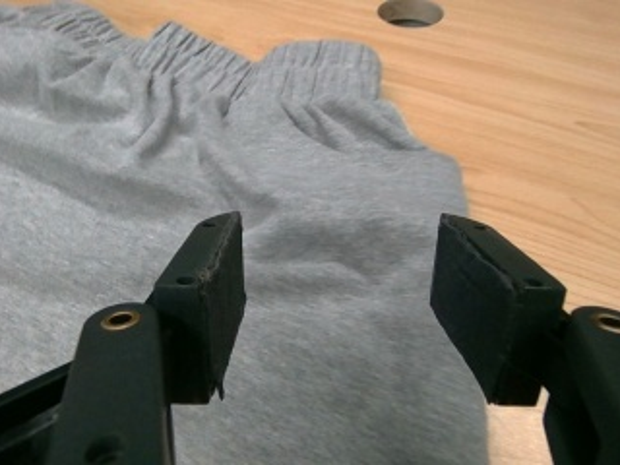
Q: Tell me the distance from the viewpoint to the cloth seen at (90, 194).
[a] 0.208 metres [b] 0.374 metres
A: [a] 0.208 metres
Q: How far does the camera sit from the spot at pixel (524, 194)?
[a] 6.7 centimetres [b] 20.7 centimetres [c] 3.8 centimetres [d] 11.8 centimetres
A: [b] 20.7 centimetres
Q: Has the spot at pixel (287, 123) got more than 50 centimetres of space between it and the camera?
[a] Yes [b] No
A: [b] No
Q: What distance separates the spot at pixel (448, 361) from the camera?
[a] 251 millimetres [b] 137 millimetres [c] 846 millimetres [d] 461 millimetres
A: [b] 137 millimetres
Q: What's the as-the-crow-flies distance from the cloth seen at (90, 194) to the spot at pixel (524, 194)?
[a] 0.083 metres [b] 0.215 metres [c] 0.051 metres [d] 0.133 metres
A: [b] 0.215 metres
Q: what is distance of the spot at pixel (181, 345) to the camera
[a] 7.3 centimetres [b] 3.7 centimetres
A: [a] 7.3 centimetres
